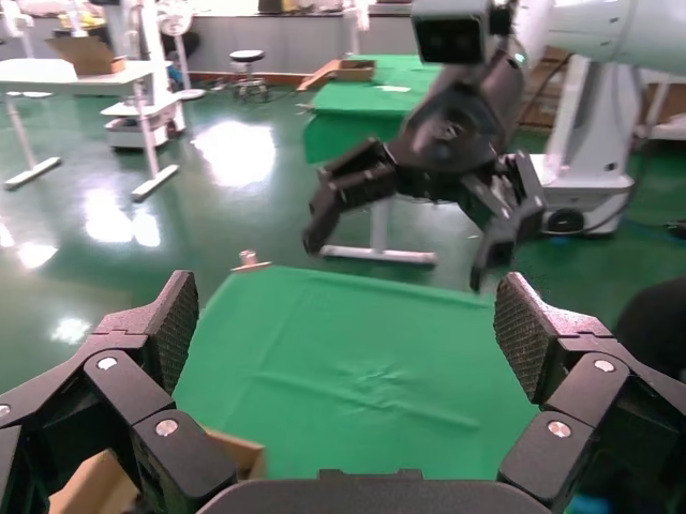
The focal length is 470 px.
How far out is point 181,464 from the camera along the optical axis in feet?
0.253

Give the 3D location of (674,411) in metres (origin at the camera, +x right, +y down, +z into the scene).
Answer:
(0.068, 0.032, 0.099)

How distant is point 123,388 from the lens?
0.311 feet

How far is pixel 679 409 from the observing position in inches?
3.85

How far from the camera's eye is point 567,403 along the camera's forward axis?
9.5cm

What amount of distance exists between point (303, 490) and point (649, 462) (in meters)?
0.080

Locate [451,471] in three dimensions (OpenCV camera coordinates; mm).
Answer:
(140, 279, 607)

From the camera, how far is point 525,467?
7.8 centimetres

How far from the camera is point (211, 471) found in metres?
0.076

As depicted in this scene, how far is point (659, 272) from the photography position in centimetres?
220.1

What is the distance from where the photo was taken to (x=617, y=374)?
105 mm

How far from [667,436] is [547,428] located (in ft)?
0.105

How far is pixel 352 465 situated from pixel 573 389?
579 millimetres

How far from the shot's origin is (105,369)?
101 mm

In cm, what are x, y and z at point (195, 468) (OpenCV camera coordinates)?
(-2.5, 3.6, 7.6)
